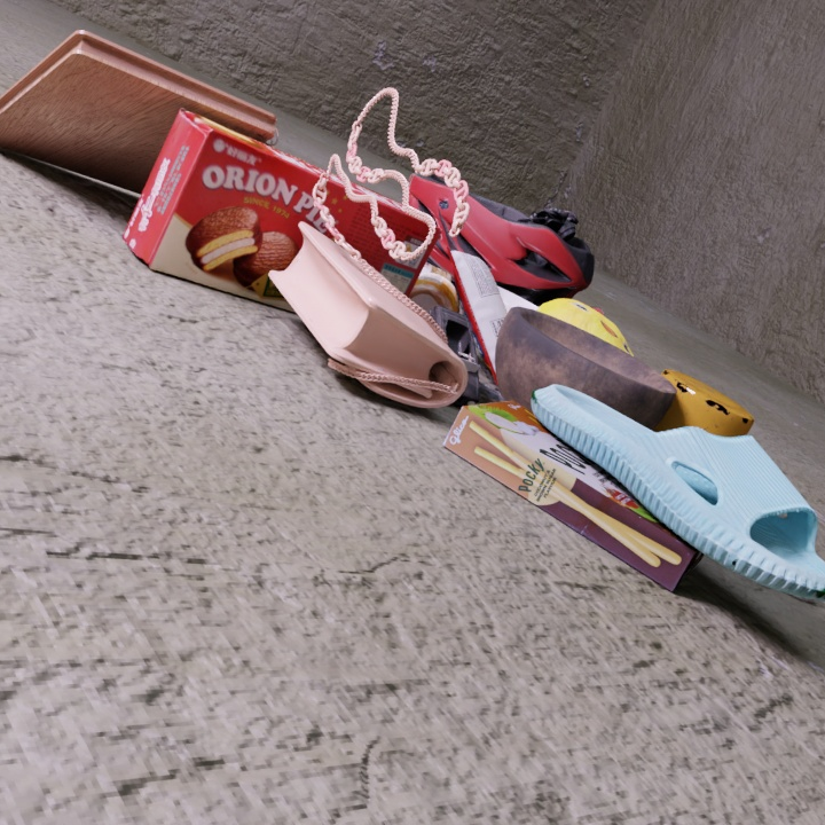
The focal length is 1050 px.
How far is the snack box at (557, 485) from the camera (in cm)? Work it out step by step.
Endpoints: (460, 411), (694, 564)
Physical size ≈ 20.0 cm
Apparent size = √((694 − 460)² + (564 − 411)²) = 280 px
Depth = focal length × physical size / apparent size = 1050 × 20.0 / 280 = 75.0 cm
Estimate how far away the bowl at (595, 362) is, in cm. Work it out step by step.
Endpoints: (497, 340), (667, 411)
Physical size ≈ 16.0 cm
Apparent size = √((667 − 497)² + (411 − 340)²) = 184 px
Depth = focal length × physical size / apparent size = 1050 × 16.0 / 184 = 91.3 cm
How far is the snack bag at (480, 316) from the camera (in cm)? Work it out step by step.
Endpoints: (452, 249), (495, 373)
Physical size ≈ 12.6 cm
Apparent size = √((495 − 452)² + (373 − 249)²) = 131 px
Depth = focal length × physical size / apparent size = 1050 × 12.6 / 131 = 101.0 cm
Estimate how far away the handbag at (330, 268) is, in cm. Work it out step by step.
Endpoints: (383, 88), (383, 397)
Physical size ≈ 22.8 cm
Apparent size = 397 − 88 = 309 px
Depth = focal length × physical size / apparent size = 1050 × 22.8 / 309 = 77.5 cm
